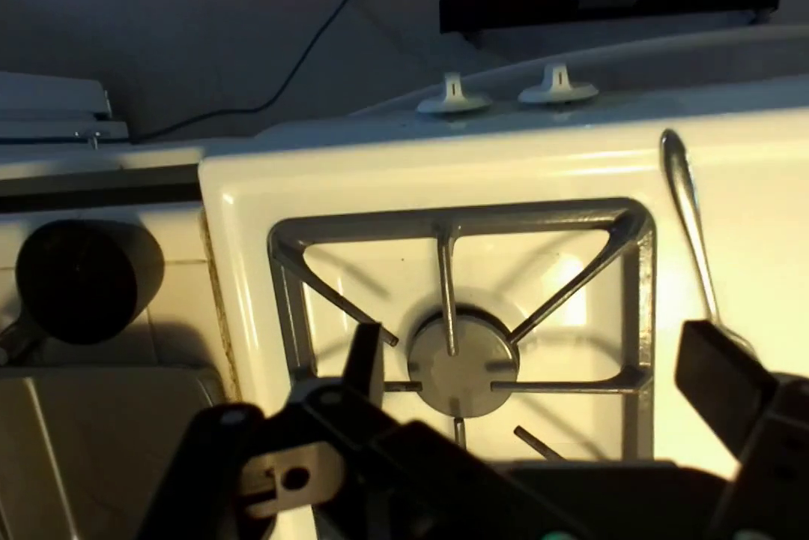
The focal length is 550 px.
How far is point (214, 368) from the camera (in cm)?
42.3
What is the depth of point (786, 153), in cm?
31.8
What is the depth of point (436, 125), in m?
0.375
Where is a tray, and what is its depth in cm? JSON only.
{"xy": [98, 443], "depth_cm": 46.1}
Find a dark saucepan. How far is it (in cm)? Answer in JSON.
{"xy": [82, 281], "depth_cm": 41.7}
